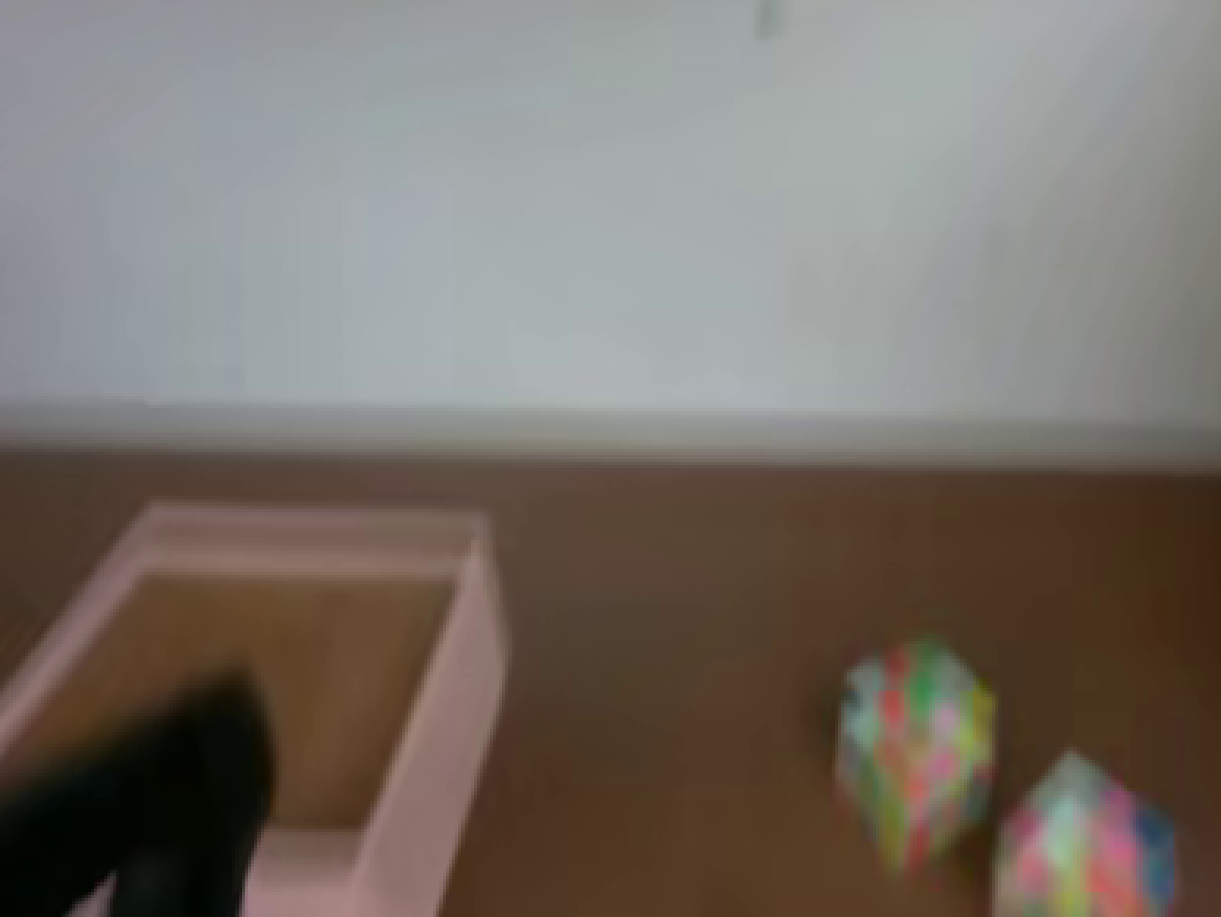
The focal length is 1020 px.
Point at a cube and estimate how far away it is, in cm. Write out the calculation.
Location: (914, 748)
Opposite edges: (866, 661), (968, 826)
Apparent size = √((968 - 866)² + (826 - 661)²) = 194 px
Real size ≈ 9.2 cm
Depth = focal length · real size / apparent size = 1020 · 9.2 / 194 = 48.4 cm
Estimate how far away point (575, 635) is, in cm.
61.2
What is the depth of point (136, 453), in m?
0.754
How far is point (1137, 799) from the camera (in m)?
0.523
